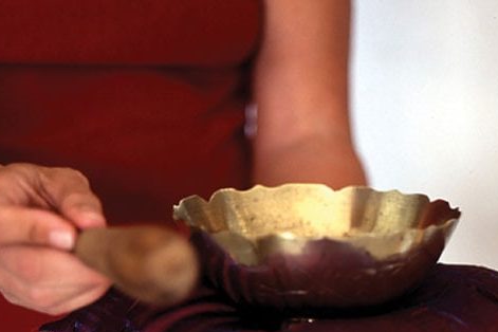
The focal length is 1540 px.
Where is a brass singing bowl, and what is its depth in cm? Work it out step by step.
Position in the image: (317, 243)
Edge pixels: (192, 241), (444, 243)
Size in the image = √((444 - 192)² + (243 - 241)²) = 252 px
Physical size ≈ 15.7 cm
Distance = focal length · physical size / size in the image = 1540 · 15.7 / 252 = 95.9 cm
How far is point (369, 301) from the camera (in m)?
0.963
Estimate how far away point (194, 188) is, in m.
1.179
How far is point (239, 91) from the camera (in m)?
1.249
